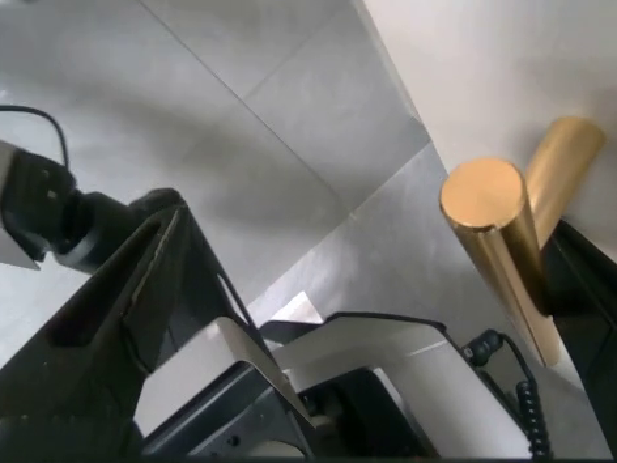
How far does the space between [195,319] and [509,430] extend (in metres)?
0.39

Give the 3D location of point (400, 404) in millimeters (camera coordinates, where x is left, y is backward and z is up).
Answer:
(-119, -543, -223)

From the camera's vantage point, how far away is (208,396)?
393mm

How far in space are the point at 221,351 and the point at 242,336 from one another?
0.02 metres

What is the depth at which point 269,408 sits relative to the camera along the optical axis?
1.259 ft

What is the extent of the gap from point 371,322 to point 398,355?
0.07 metres

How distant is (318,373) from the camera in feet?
1.99

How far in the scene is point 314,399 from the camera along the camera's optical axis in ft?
1.94

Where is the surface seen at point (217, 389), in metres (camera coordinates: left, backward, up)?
(0.083, -0.392, -0.144)

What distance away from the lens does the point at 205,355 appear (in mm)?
412

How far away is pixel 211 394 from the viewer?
15.48 inches

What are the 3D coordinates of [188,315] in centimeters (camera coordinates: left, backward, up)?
(12.0, -43.4, -8.5)

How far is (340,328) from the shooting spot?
2.093 feet

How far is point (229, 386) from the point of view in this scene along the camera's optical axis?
0.39 meters

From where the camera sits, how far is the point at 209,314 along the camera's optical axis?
0.44 m
